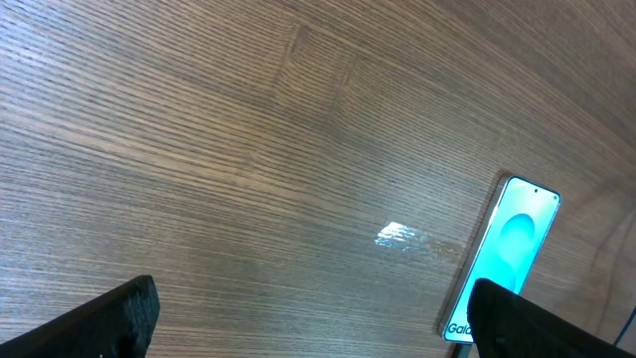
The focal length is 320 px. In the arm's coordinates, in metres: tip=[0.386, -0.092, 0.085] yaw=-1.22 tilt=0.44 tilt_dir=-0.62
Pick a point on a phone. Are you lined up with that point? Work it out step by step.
Phone: pixel (524, 204)
Where the gripper would land: (255, 203)
Gap right in the image ~ 0.214 m
Gap up in the image ~ -0.019 m
Image right, in the arm's axes = (cos(yaw), sin(yaw)) = (cos(-1.22), sin(-1.22)) = (0.344, -0.939)
Image up, in the arm's axes = (-sin(yaw), cos(yaw)) = (0.939, 0.344)
Move = gap right * image right + gap up * image up = 0.214 * (0.344, -0.939) + (-0.019) * (0.939, 0.344) = (0.056, -0.207) m
New position = tip + move = (0.386, -0.092) + (0.056, -0.207) = (0.442, -0.299) m
Length of the move = sqrt(0.056**2 + (-0.207)**2) = 0.214 m
Lined up (within 0.02 m)? 0.214 >= 0.02, so no
